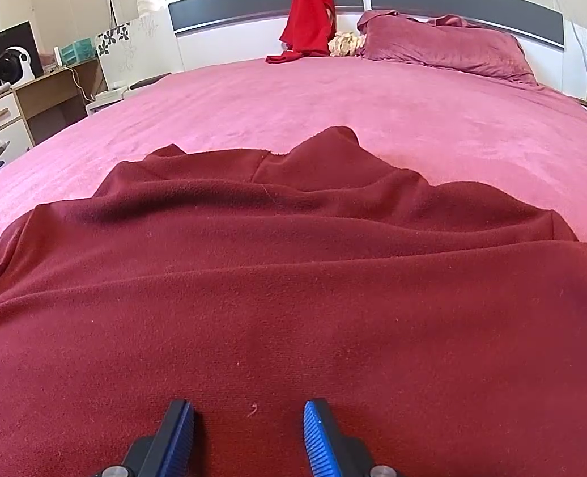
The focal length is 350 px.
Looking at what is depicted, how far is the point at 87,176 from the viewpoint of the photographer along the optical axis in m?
0.340

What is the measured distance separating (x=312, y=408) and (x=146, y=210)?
17.2 cm

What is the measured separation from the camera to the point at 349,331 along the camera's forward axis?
12.6cm

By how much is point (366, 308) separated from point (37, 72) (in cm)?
228.4

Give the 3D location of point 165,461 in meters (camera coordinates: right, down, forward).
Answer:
(-0.030, 0.053, 0.067)

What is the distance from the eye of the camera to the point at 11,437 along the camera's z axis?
3.46 inches

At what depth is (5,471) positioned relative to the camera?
0.075 metres

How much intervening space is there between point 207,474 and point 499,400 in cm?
10.0

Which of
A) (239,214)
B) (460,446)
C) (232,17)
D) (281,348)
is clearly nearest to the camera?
(460,446)

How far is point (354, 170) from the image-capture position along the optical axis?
0.713 ft

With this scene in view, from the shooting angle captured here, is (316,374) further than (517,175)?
No

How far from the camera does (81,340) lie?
0.130m

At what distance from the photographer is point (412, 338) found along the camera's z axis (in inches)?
4.76

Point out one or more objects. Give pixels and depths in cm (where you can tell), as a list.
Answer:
- pink bed (452,108)
- maroon garment (255,283): 14.9 cm

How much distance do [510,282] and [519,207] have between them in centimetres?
6.7

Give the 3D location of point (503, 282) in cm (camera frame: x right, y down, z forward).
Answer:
(9.7, 1.4, 13.8)

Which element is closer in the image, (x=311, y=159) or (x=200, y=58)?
(x=311, y=159)

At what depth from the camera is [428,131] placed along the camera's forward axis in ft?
1.104
